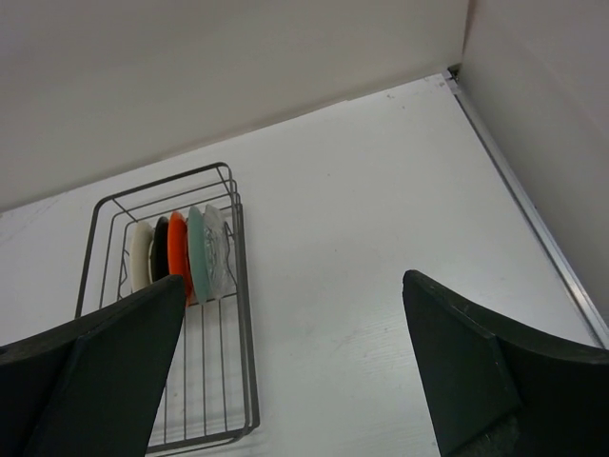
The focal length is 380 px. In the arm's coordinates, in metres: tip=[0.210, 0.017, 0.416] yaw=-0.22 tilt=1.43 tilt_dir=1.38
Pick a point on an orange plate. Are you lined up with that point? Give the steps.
Orange plate: pixel (176, 233)
Spot straight below the gripper: (382, 406)
Error right in the image ≈ -0.246 m
Error up in the image ≈ 0.211 m
Image right, in the arm's axes = (cos(yaw), sin(yaw)) = (cos(-0.22), sin(-0.22)) = (0.976, -0.218)
Image up, in the arm's axes = (-sin(yaw), cos(yaw)) = (0.218, 0.976)
Move = error right · image right + error up · image up = -0.246 · (0.976, -0.218) + 0.211 · (0.218, 0.976) = (-0.194, 0.260) m
Goal = tip + move = (0.210, 0.017) + (-0.194, 0.260) = (0.016, 0.277) m
Distance to move = √((-0.194)² + 0.260²) = 0.324 m
Lined up (within 0.02 m)? 0.324 ≥ 0.02, so no
